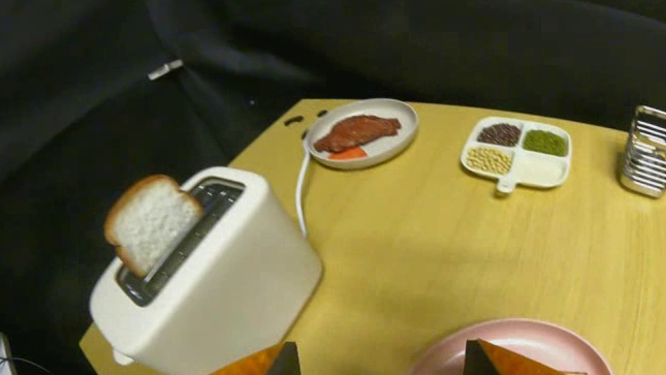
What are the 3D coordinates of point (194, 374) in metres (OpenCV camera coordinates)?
(-0.129, 0.178, 0.234)

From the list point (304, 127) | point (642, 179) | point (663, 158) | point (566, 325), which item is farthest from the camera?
point (304, 127)

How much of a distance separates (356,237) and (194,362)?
256 millimetres

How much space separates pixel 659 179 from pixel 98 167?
3.694 ft

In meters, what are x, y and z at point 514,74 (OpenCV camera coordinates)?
(0.323, -0.250, 0.532)

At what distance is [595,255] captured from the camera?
28.4cm

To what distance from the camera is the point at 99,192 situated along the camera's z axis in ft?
2.42

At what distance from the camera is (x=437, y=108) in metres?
0.63

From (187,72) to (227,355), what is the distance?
890 millimetres

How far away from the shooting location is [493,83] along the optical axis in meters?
0.57

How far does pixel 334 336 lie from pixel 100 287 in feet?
0.80

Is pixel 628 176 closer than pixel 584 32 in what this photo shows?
Yes

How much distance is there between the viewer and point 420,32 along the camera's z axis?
22.43 inches

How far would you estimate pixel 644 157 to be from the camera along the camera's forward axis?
0.30 m

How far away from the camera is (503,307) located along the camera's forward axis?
28.2cm

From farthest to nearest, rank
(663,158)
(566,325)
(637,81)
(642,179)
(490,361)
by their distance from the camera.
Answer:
1. (637,81)
2. (642,179)
3. (663,158)
4. (566,325)
5. (490,361)

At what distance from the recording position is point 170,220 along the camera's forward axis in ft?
0.86

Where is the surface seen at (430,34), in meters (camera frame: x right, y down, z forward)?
(0.169, -0.337, 0.563)

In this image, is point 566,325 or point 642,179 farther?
point 642,179

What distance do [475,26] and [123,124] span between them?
0.85m

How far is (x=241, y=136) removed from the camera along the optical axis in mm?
1015

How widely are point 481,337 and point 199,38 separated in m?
0.98

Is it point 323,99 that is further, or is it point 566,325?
point 323,99
